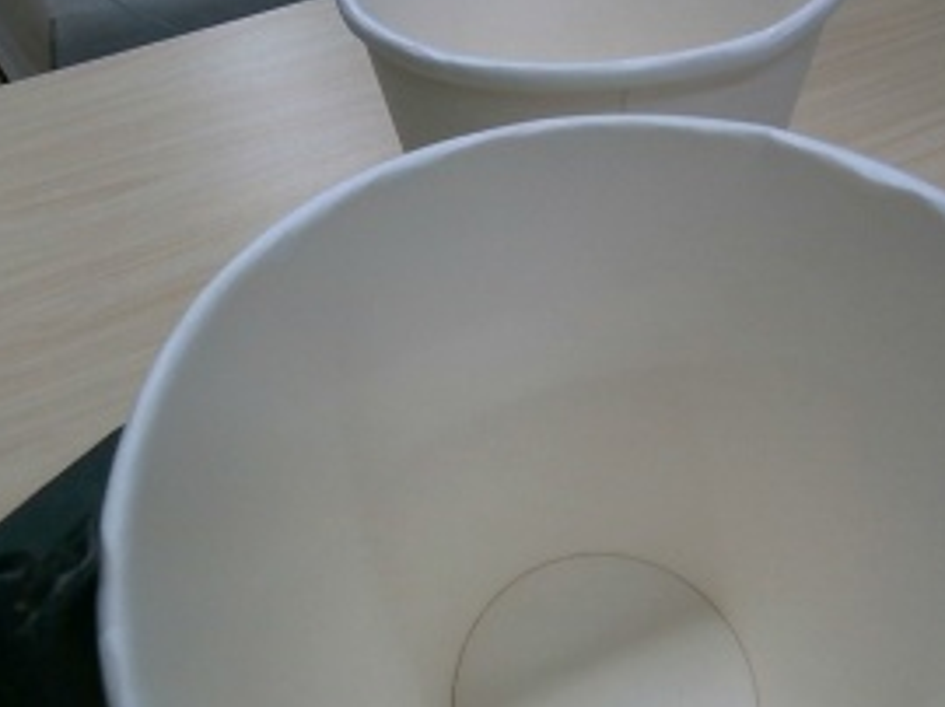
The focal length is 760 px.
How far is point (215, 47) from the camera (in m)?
0.347
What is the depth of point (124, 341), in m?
0.230
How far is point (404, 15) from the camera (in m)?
0.149
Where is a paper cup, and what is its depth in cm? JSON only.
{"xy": [512, 40], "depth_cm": 17.1}
